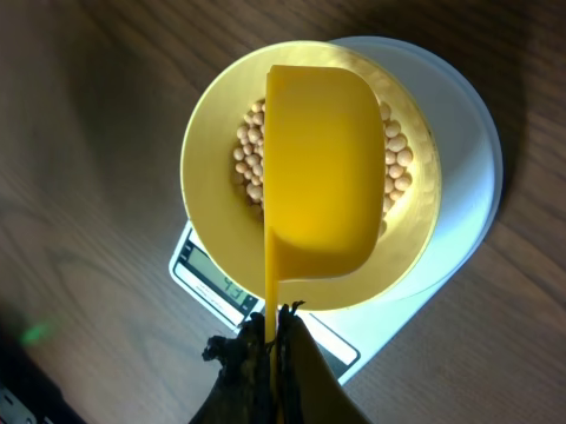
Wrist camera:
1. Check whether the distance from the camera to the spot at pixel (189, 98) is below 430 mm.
Yep
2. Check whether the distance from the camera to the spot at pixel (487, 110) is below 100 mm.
Nope
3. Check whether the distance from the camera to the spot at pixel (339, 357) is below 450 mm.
Yep
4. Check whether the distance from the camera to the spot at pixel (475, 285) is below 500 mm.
Yep
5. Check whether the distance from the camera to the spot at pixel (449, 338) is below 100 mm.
Nope
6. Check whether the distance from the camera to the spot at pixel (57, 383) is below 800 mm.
Yep
